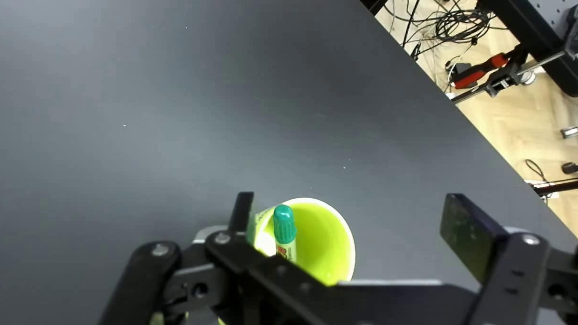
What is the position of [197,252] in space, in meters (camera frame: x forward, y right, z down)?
(0.115, -0.030, 0.030)

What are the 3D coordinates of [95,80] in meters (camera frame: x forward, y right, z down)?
(0.332, -0.184, -0.079)

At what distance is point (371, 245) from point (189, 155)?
22.8 cm

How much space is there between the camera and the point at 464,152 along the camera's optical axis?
19.69 inches

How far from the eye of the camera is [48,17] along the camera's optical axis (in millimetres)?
329

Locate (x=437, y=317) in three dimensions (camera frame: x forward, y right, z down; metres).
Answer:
(0.085, 0.036, 0.038)

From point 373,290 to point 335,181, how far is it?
313 mm

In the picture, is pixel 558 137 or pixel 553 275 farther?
pixel 558 137

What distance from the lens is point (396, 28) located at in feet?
4.746

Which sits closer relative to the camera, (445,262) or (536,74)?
(445,262)

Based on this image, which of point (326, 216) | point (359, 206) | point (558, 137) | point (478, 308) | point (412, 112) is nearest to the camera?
point (478, 308)

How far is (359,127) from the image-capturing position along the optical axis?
1.437 ft

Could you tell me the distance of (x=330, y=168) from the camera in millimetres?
407

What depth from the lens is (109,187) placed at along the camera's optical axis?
0.313 meters

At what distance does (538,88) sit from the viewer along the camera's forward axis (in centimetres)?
198.2

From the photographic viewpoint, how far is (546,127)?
192.1 centimetres

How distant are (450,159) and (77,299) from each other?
1.512ft

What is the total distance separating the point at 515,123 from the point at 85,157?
6.680 ft

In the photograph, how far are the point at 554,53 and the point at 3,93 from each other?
0.622 meters

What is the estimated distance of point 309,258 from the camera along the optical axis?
0.336 meters

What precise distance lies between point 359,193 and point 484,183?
21.4 cm

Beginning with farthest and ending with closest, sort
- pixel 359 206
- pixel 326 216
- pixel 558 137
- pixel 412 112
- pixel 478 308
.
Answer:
pixel 558 137 > pixel 412 112 > pixel 359 206 > pixel 326 216 > pixel 478 308

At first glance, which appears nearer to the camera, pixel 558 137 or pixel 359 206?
pixel 359 206
